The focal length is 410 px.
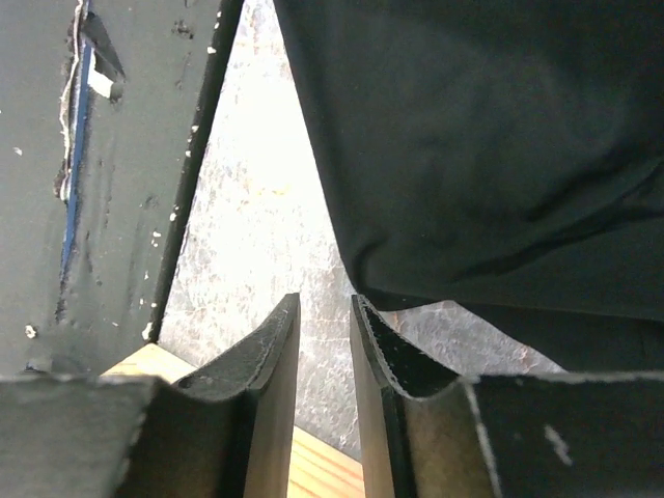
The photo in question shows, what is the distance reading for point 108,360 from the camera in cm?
24.0

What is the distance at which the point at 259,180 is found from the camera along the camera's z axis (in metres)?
0.172

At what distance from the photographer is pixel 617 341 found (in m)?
0.137

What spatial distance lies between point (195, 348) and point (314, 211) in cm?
10.5

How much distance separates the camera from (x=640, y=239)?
0.421 ft

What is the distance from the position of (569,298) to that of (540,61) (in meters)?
0.078

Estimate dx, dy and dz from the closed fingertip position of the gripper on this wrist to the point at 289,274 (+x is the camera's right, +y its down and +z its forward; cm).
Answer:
(-1.6, -1.0, 3.2)

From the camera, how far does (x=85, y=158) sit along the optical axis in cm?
19.9

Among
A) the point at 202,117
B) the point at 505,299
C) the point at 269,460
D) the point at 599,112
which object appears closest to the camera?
the point at 269,460

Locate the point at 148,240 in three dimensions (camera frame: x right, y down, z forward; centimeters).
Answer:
(-9.1, -0.5, 20.2)

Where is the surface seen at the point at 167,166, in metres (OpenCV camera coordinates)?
(-0.074, -0.038, 0.185)

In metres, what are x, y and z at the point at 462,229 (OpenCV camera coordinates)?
(0.048, -0.007, 0.148)

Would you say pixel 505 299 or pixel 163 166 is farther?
pixel 163 166

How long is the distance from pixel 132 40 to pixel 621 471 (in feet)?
0.673

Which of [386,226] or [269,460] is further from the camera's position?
[386,226]

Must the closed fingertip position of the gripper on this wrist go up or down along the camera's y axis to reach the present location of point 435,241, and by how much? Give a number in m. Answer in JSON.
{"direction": "up", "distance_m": 0.024}

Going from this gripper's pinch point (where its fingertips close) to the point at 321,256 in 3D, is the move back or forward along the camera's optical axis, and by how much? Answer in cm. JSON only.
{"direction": "forward", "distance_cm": 2.4}

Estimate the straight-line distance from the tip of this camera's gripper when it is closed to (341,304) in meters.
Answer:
0.029

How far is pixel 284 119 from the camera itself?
160 mm

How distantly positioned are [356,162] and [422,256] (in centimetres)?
4.4

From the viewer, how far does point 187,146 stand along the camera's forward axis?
0.179 m

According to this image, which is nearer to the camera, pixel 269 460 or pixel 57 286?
pixel 269 460

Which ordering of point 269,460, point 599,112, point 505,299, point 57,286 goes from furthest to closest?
point 57,286
point 505,299
point 599,112
point 269,460

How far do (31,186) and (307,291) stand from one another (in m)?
0.161

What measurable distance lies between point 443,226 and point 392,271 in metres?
0.027

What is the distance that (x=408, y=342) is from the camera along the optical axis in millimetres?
99

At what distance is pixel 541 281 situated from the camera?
0.140m
